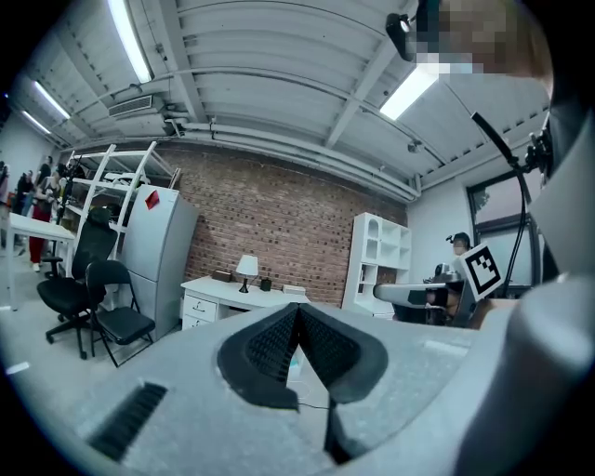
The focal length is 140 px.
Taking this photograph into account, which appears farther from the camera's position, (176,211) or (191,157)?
(191,157)

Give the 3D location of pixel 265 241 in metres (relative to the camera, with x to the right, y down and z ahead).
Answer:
(-0.382, 0.076, 1.726)

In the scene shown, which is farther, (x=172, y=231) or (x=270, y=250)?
(x=270, y=250)

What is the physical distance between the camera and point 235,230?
65.57 inches

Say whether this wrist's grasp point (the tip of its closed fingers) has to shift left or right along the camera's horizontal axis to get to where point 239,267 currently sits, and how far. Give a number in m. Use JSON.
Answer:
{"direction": "left", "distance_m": 0.543}

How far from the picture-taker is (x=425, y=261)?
1.761 meters

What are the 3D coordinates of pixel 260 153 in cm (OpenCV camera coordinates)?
(-52.1, -121.0, 187.7)

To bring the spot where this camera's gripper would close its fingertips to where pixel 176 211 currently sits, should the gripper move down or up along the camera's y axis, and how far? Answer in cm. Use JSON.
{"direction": "up", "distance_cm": 27.3}

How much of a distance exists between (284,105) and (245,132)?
0.597 m

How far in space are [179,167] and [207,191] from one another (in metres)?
0.657

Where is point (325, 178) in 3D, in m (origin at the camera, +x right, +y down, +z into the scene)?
(0.458, -0.864, 2.037)

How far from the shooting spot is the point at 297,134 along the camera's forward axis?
182.1cm

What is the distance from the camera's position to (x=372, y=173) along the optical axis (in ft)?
6.128

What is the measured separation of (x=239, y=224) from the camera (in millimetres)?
1684

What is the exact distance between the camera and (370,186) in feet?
7.107

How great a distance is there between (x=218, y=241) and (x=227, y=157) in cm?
121.3

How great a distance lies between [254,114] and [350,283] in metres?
2.635

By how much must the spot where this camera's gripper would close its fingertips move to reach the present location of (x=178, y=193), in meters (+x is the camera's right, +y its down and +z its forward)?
(-1.071, -0.431, 0.920)

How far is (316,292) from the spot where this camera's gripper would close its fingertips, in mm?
1825

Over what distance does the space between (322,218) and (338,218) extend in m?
0.267

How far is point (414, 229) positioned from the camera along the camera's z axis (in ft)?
7.020

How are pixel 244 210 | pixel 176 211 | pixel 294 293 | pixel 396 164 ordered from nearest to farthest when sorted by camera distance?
pixel 176 211
pixel 294 293
pixel 244 210
pixel 396 164

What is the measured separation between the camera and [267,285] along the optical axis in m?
1.481

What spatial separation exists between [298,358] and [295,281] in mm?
882

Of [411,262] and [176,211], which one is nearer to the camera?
[176,211]

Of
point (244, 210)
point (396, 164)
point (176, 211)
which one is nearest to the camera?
point (176, 211)

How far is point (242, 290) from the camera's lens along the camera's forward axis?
1.253 m
